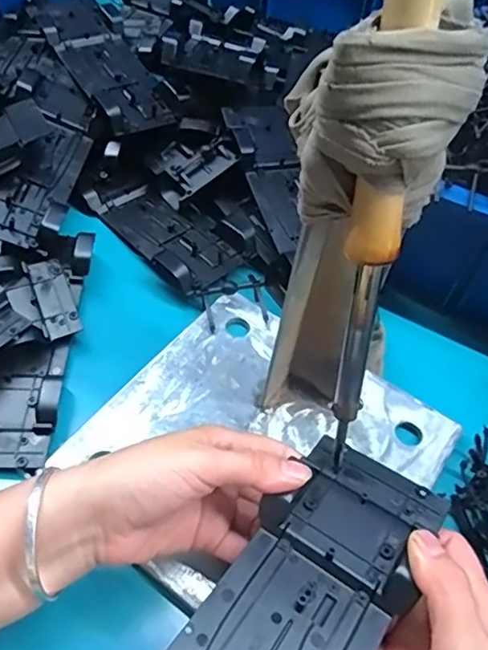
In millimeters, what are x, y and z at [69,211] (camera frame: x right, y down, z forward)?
(-137, -89, 443)

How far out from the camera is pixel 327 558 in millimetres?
265

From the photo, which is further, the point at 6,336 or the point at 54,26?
the point at 54,26

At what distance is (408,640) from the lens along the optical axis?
268 mm

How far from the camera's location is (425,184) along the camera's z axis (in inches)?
9.68

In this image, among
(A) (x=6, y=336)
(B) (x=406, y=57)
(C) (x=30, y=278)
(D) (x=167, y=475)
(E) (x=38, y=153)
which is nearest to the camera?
(B) (x=406, y=57)

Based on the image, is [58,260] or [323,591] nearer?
[323,591]

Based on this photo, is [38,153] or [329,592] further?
[38,153]

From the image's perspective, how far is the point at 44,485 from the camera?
0.854 feet

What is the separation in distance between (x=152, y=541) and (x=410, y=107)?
22.0 cm

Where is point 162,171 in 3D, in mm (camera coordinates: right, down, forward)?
(-71, -134, 496)

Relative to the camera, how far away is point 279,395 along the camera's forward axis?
15.19 inches

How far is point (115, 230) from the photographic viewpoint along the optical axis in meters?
0.483

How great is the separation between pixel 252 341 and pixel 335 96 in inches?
9.23

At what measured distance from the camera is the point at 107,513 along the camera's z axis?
258 mm

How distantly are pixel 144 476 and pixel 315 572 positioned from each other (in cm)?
8.8

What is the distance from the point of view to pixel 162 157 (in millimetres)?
502

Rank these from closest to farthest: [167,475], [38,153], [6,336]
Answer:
[167,475] < [6,336] < [38,153]

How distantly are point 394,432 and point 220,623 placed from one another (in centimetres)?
18.6

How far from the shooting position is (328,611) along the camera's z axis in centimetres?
25.2

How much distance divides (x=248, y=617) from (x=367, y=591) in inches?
2.12

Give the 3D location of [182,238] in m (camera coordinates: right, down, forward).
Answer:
(-0.050, -0.071, 0.466)

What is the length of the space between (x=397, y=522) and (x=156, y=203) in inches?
13.38
